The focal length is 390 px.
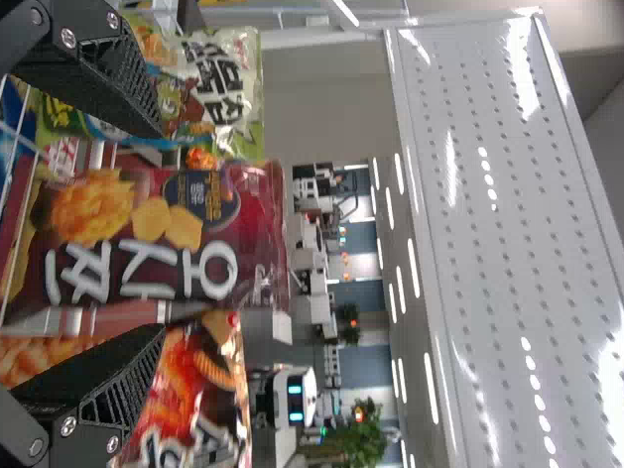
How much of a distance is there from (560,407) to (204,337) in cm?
30.6

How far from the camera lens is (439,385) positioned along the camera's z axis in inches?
13.19

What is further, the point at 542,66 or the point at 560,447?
the point at 542,66

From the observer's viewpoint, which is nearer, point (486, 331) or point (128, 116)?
point (128, 116)

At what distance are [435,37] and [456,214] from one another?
0.716 feet

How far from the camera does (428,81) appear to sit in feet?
1.391

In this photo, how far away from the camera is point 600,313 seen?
1.132ft

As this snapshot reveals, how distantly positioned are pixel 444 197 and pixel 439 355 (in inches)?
5.93

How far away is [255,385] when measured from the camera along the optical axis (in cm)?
399.0

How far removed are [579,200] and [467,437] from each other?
0.249m

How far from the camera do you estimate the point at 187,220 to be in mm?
345

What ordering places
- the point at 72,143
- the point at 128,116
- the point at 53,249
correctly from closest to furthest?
the point at 128,116 < the point at 53,249 < the point at 72,143

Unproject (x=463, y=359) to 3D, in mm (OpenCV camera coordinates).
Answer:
(133, 111, 341)

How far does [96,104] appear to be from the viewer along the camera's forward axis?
129mm

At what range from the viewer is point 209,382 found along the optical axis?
0.324 m

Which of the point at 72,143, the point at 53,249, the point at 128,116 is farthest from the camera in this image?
the point at 72,143

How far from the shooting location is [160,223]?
1.105 ft

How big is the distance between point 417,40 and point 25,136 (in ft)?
1.370

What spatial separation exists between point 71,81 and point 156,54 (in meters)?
0.323

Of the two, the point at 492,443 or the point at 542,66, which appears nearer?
the point at 492,443

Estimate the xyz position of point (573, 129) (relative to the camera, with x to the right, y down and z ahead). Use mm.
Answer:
(274, -110, 401)

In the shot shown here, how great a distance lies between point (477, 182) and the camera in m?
0.387

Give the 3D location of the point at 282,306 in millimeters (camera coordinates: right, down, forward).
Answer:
(-28, 70, 375)
